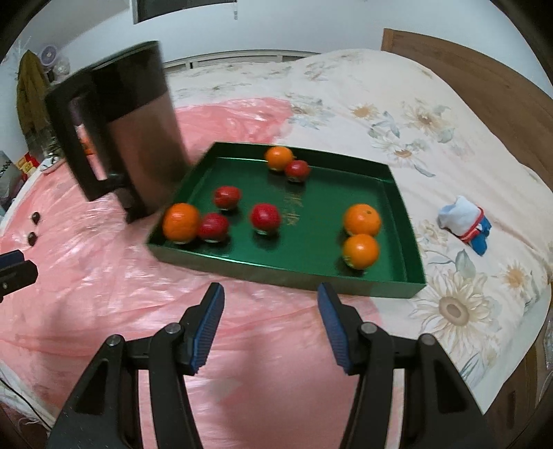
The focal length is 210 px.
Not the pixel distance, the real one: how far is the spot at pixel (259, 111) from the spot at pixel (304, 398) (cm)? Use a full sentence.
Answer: From the spot at pixel (259, 111) to the spot at pixel (304, 398) it is 54.0 centimeters.
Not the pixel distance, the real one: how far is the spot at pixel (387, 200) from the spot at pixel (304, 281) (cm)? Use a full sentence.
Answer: From the spot at pixel (387, 200) to the spot at pixel (304, 281) it is 20.3 centimeters.
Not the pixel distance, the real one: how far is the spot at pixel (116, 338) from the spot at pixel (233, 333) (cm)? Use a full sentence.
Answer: From the spot at pixel (116, 338) to the spot at pixel (233, 333) it is 11.2 centimeters.
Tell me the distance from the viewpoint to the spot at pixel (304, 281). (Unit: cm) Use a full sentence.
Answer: From the viewpoint of this photo, the spot at pixel (304, 281) is 19.0 centimeters away.
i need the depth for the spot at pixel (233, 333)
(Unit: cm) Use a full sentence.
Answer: The z-distance from the camera to the spot at pixel (233, 333) is 16.1 centimeters.
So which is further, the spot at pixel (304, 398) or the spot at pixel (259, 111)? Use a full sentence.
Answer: Depth comparison of the spot at pixel (304, 398) and the spot at pixel (259, 111): the farther is the spot at pixel (259, 111).
